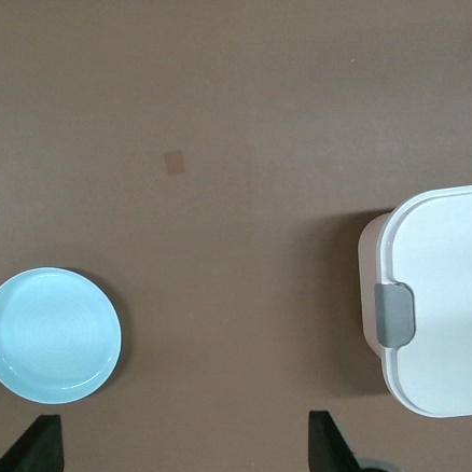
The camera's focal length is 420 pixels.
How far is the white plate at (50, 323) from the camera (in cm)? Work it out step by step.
Actual span ≈ 18.4 cm
Opposite edges: (50, 267), (50, 403)
Span in the image = 403 - 267 = 136 px
Depth = focal length * actual span / span in the image = 420 * 18.4 / 136 = 56.8 cm
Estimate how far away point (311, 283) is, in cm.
56.4
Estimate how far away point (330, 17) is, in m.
0.528
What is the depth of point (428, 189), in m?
0.552
